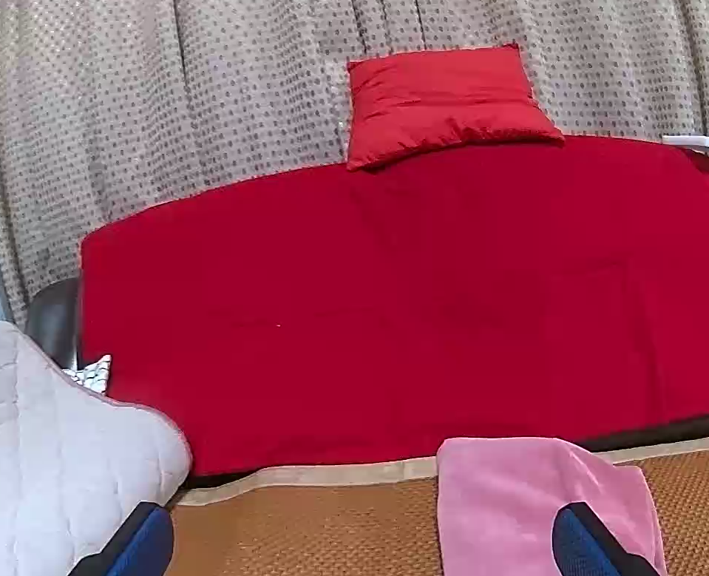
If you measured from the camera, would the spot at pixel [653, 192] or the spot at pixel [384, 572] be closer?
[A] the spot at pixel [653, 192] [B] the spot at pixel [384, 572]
B
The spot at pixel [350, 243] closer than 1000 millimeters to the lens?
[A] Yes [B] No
A
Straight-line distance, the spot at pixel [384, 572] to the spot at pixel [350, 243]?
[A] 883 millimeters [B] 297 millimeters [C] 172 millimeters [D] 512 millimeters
D
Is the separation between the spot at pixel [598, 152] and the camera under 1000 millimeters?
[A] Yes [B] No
A
